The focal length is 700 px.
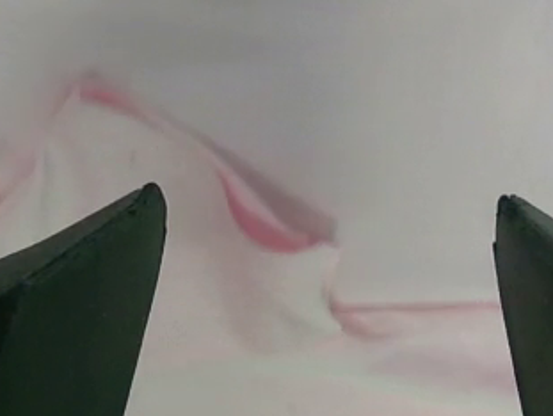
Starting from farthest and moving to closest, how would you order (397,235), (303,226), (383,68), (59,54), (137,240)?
(397,235), (303,226), (383,68), (59,54), (137,240)

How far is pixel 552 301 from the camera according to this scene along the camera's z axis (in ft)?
0.35

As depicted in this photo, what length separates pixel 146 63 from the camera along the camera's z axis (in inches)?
9.73

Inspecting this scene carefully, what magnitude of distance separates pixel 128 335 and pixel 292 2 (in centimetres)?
15.7

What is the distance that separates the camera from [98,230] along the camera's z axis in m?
0.12

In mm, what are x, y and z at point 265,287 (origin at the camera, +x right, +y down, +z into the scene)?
(-4, 34, 317)

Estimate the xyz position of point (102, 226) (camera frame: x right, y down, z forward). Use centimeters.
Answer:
(-2.9, 0.3, 12.4)

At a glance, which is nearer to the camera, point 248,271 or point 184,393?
point 248,271

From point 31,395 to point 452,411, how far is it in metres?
0.36

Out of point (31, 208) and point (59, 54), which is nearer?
point (59, 54)

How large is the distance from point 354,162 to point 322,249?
0.04 m

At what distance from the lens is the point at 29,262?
0.11 metres

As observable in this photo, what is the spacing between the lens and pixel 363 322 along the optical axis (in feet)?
1.15

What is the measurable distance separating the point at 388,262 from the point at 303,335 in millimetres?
53

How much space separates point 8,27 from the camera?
8.90 inches

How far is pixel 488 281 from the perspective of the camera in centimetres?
37.0

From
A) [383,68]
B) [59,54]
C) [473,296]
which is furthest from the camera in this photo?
[473,296]

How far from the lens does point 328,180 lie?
300 mm

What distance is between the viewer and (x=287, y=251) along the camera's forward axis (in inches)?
12.26

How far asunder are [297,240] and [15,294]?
219mm

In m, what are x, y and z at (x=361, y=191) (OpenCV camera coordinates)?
(0.038, -0.008, 0.309)

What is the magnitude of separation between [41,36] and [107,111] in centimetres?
3.4

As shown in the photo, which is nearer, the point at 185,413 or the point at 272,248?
the point at 272,248
